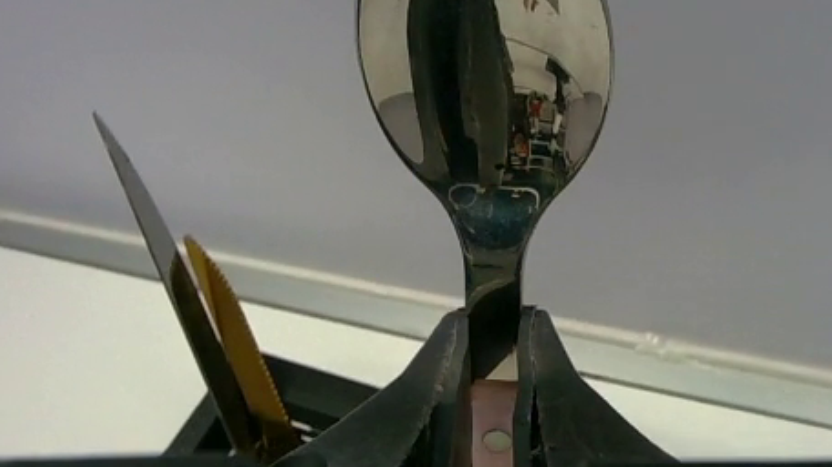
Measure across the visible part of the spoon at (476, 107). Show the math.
Physical size ≈ 4.0 cm
Endpoints: (391, 139), (612, 58)
Size in pixels = √((612 - 391)² + (139 - 58)²) = 235 px
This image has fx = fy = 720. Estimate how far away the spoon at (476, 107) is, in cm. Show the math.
Distance from the camera = focal length · physical size / size in pixels = 720 · 4.0 / 235 = 12.3 cm
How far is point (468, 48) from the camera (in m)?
0.117
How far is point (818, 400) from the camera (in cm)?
36.6
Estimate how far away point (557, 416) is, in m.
0.091
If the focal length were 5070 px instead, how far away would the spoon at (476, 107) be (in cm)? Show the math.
Distance from the camera = focal length · physical size / size in pixels = 5070 · 4.0 / 235 = 86.3 cm
